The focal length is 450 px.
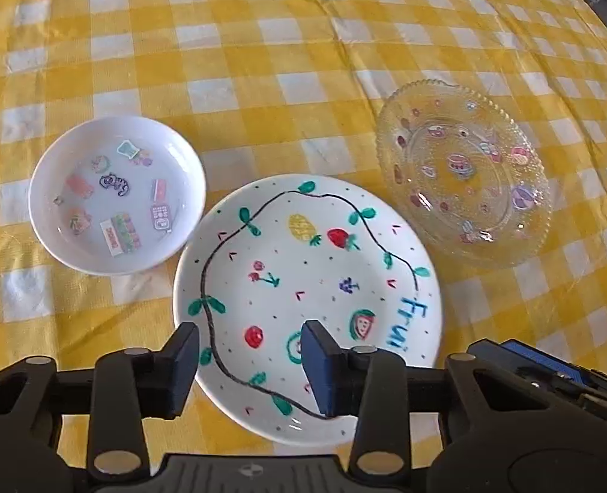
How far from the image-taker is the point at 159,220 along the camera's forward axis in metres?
0.229

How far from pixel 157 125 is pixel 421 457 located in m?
0.237

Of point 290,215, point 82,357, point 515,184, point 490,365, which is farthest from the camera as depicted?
point 515,184

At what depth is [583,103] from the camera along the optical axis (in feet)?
1.298

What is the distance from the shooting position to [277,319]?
22.5 centimetres

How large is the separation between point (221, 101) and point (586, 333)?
1.020 feet

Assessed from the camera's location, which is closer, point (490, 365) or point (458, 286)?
point (490, 365)

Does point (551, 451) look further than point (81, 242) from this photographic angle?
No

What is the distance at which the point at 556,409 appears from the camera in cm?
7.3

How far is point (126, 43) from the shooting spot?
0.270 meters

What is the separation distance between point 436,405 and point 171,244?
0.529 feet

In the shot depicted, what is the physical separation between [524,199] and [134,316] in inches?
10.67

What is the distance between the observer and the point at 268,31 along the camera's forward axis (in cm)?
30.4

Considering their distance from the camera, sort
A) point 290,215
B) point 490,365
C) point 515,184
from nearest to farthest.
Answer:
point 490,365
point 290,215
point 515,184

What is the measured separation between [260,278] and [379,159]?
104 millimetres

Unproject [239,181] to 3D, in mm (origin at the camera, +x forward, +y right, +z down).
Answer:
(254, -37, -37)

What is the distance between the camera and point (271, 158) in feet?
0.870

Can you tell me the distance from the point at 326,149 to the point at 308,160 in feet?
0.050

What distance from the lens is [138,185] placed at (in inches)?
9.15

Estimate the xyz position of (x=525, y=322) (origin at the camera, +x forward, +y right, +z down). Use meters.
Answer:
(0.273, 0.150, 0.052)

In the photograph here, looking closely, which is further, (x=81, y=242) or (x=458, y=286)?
(x=458, y=286)

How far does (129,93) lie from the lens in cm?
25.6

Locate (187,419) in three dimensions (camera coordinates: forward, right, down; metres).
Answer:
(0.201, -0.055, 0.085)
